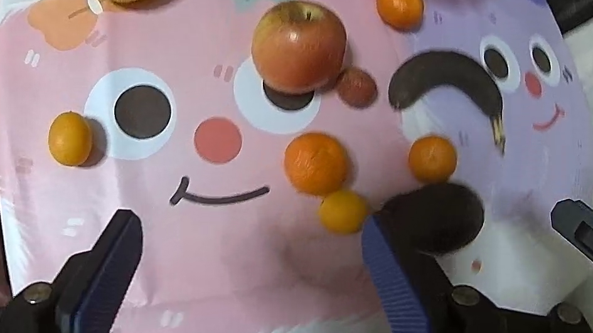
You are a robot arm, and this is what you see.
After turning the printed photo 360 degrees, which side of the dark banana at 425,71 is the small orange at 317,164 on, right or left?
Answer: Left
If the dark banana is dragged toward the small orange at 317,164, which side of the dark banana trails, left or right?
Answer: Right
